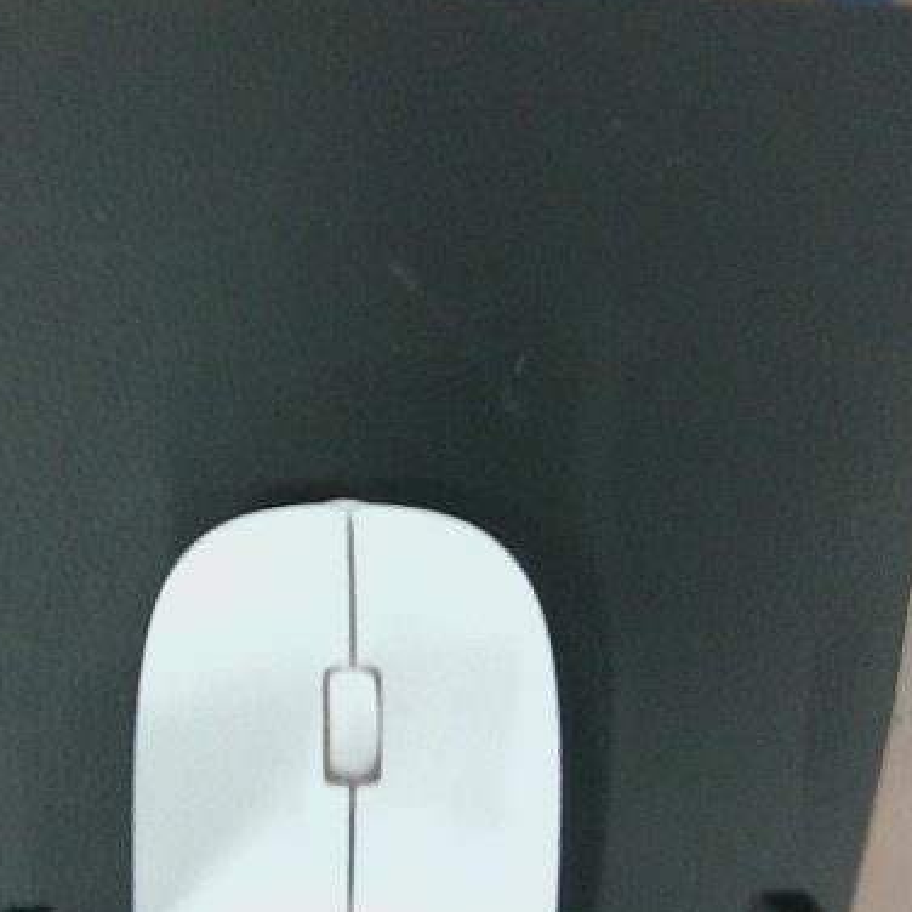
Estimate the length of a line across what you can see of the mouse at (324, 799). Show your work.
True size ≈ 5.6 cm
Edge pixels: (134, 799), (559, 799)
Size in the image = 559 - 134 = 425 px
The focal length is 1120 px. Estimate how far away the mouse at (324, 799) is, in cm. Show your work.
Distance from the camera = focal length × true size / size in the image = 1120 × 5.6 / 425 = 14.8 cm
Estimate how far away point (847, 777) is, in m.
0.175
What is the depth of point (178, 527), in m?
0.161
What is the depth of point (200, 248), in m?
0.152
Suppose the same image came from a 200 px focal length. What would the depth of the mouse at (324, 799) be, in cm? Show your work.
Distance from the camera = focal length × true size / size in the image = 200 × 5.6 / 425 = 2.6 cm
